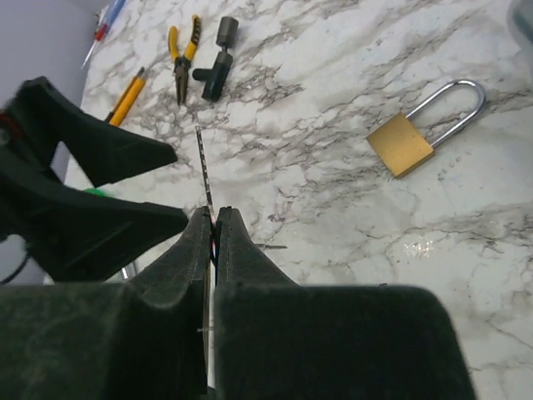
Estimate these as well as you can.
What is the true length of the brass padlock @ (x=401, y=146), not its size in pixels? Roughly is fine.
11 cm

Range to the brass padlock @ (x=401, y=146)? Roughly is fine.
38 cm

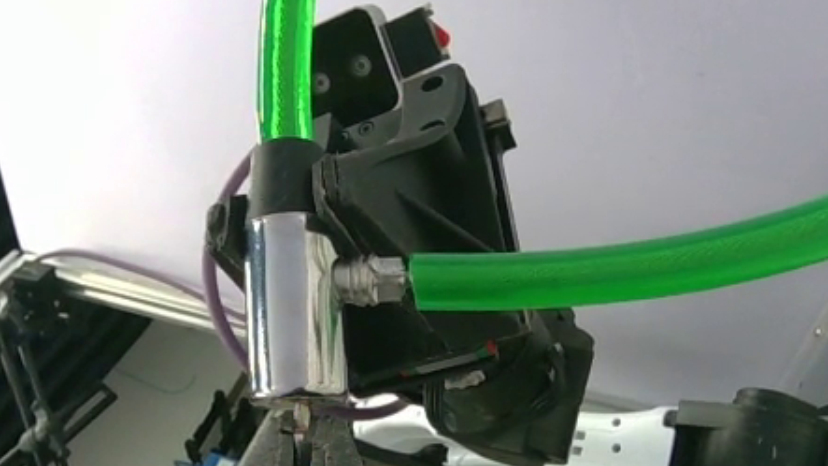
Range to the silver cylinder @ (x=294, y=311)? Roughly is fine.
14 cm

